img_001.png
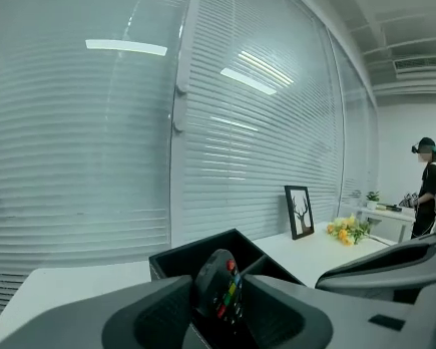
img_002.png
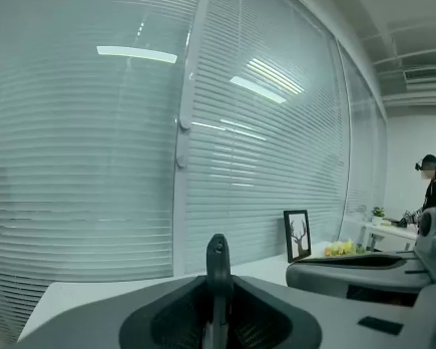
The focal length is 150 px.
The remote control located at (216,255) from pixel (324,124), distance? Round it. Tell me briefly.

Just about 91 centimetres.

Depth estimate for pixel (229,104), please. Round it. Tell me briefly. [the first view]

About 44 centimetres from the camera.

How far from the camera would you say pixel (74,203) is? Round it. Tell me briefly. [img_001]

25 centimetres from the camera.

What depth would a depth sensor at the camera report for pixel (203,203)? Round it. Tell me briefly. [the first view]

Maybe 40 centimetres.

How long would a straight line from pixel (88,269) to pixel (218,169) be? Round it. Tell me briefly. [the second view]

Around 47 centimetres.

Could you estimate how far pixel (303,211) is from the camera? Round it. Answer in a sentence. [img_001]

It's about 55 centimetres away.

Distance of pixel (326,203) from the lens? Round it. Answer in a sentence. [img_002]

Pixel (326,203) sits about 73 centimetres away.

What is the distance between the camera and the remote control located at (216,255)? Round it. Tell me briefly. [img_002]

Close to 9 centimetres.

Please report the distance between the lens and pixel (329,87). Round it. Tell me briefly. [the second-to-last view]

Estimated at 80 centimetres.

